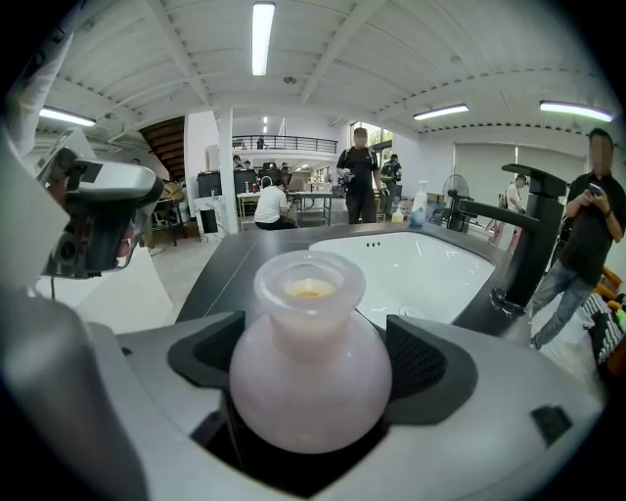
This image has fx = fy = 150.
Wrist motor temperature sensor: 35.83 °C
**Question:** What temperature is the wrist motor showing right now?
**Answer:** 35.83 °C

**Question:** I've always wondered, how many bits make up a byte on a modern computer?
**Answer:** Eight bits

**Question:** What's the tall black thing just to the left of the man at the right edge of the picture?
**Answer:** A black faucet

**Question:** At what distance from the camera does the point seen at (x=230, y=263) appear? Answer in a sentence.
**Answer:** In camera coordinates, the point seen at (x=230, y=263) has a depth of 0.8 ft.

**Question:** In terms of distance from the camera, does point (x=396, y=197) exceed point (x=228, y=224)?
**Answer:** Yes.

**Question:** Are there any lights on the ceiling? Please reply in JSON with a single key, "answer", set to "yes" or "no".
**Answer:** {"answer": "yes"}

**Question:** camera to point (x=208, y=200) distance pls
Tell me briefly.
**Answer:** The distance from the camera to point (x=208, y=200) is 7.5 ft.

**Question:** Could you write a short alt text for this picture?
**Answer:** A robot gripper holds a round, pale vase beside a white sink in a large room with several people in the background.

